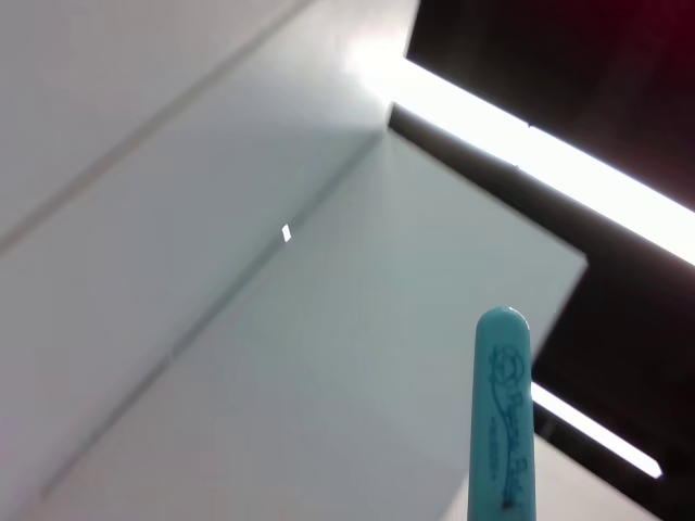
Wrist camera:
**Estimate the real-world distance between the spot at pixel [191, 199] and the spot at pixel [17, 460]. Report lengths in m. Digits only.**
0.330

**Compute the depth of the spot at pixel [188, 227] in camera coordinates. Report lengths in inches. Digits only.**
28.9

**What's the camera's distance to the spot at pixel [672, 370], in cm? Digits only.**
283.6

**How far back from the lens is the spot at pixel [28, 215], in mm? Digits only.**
493

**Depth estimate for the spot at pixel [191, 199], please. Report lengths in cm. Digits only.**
70.2

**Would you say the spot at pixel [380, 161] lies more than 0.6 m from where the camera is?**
Yes.

